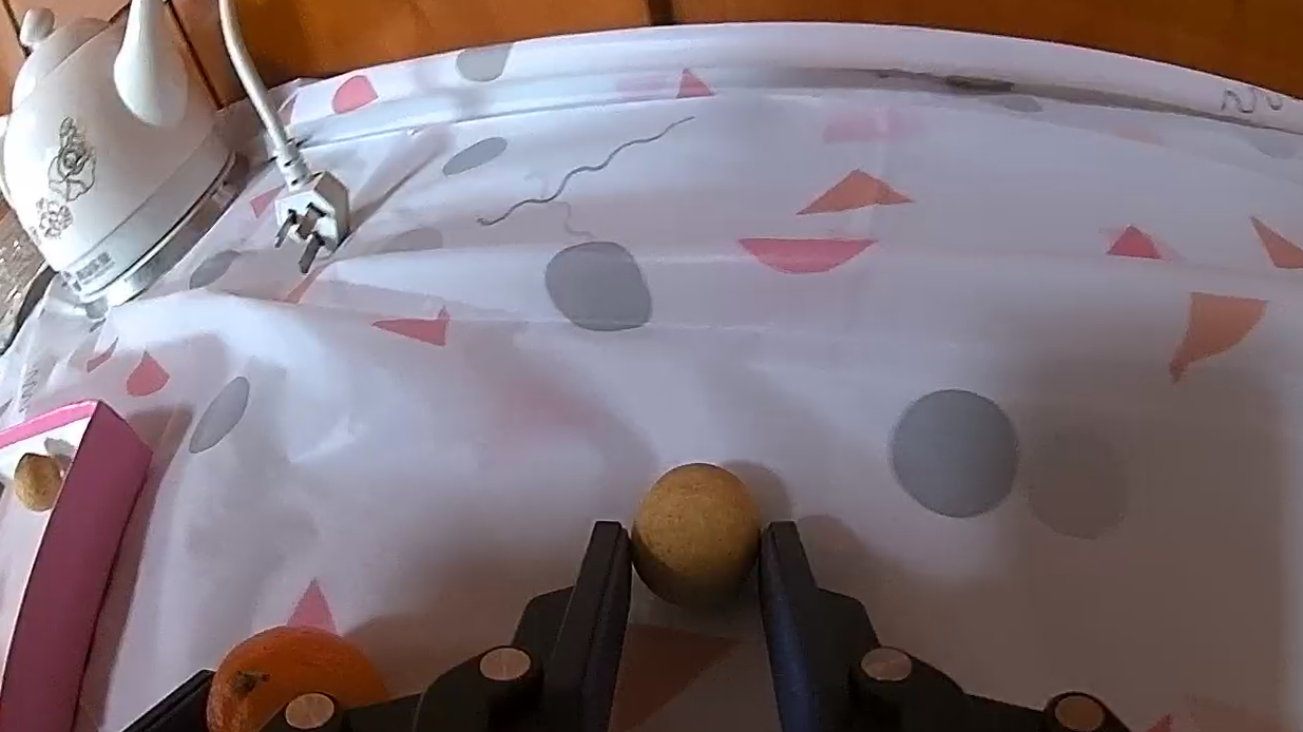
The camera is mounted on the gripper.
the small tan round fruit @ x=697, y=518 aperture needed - 2.3 cm
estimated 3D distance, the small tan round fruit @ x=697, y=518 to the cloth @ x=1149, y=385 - 11.6 cm
